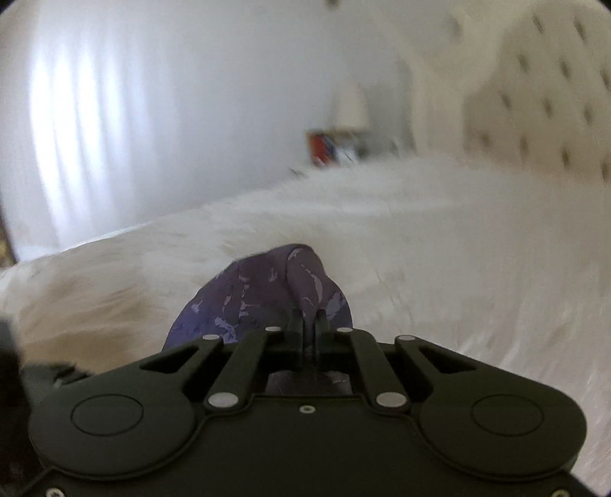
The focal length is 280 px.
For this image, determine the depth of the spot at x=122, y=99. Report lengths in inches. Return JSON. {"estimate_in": 35.6}
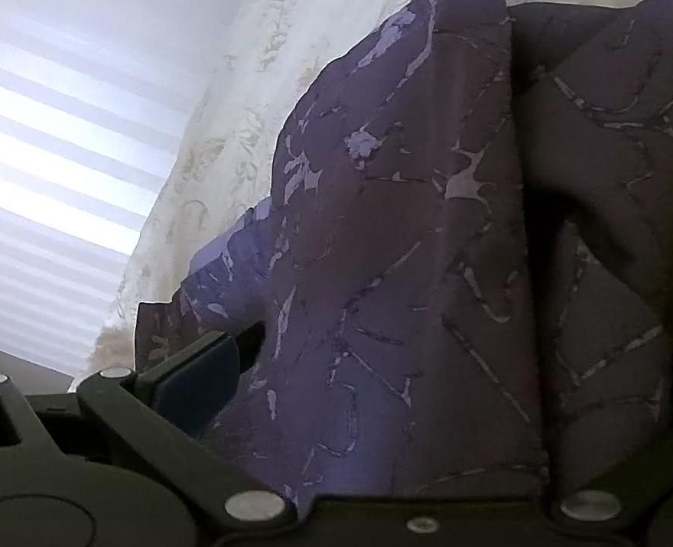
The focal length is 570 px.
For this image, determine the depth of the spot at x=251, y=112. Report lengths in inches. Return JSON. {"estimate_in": 22.1}
